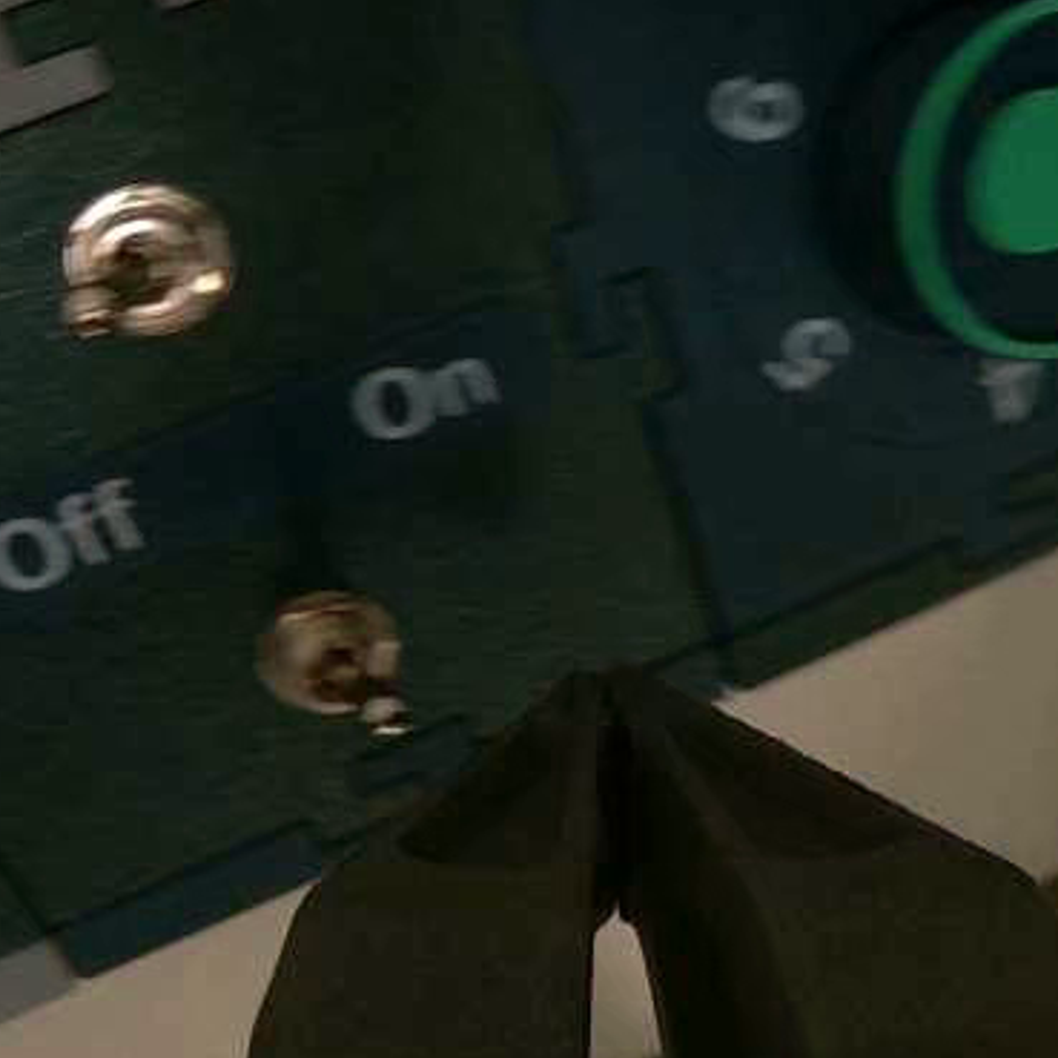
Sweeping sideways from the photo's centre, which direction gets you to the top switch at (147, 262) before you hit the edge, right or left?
left
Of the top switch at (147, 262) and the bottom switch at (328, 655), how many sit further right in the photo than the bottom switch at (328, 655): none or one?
none
